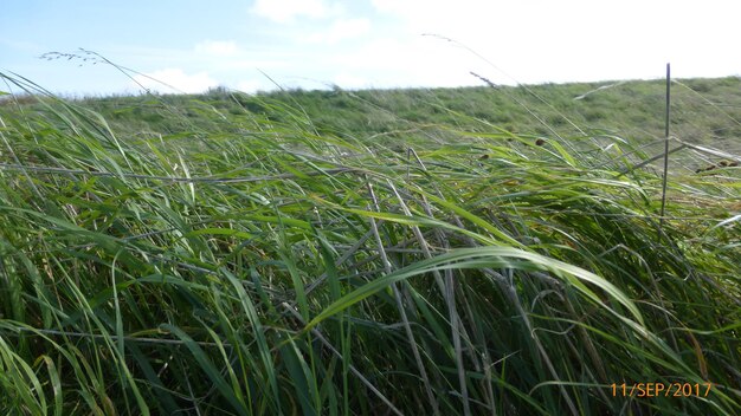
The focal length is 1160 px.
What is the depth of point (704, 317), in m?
3.06
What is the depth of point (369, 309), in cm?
308.0
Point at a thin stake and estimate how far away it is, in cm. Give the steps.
Location: (665, 149)
Edge pixels: (662, 229), (669, 65)
Size in pixels = √((669 - 662)² + (229 - 65)²) = 164 px
Physical size ≈ 45.0 cm
Depth = focal length × physical size / size in pixels = 1160 × 45.0 / 164 = 318.3 cm
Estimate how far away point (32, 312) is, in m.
3.37
